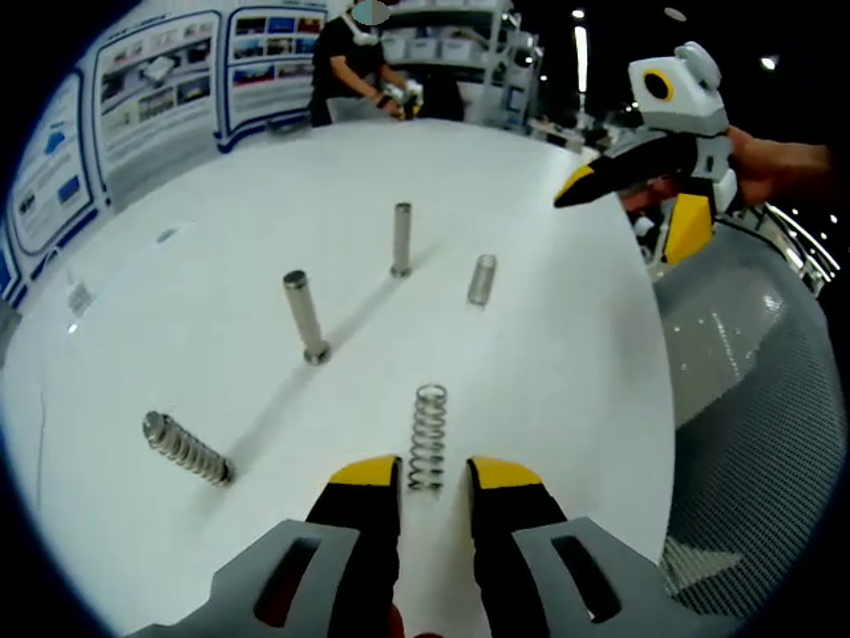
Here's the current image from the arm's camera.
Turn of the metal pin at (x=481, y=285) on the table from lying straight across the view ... 73 deg
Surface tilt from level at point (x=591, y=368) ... 0 deg
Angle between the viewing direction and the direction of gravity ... 45 deg
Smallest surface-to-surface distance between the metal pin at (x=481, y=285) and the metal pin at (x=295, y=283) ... 0.101 m
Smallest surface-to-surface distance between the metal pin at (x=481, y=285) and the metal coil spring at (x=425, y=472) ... 0.074 m
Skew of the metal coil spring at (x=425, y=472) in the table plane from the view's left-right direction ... 86 deg
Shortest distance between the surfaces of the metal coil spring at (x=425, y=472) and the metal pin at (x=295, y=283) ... 0.056 m
